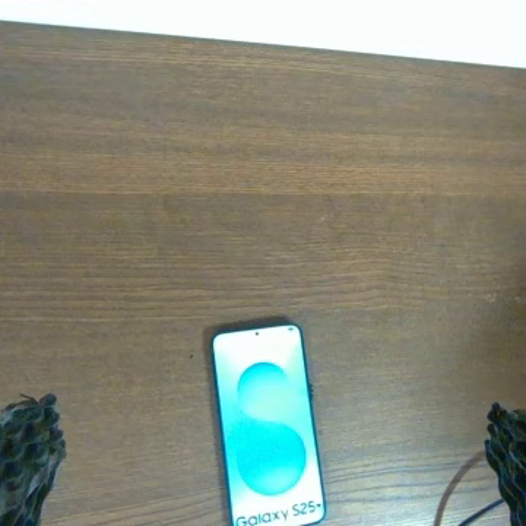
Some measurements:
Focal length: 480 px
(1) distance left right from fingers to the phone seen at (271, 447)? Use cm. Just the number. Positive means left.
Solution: 1
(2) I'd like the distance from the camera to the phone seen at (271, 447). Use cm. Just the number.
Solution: 37
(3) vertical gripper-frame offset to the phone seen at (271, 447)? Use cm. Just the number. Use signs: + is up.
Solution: -22
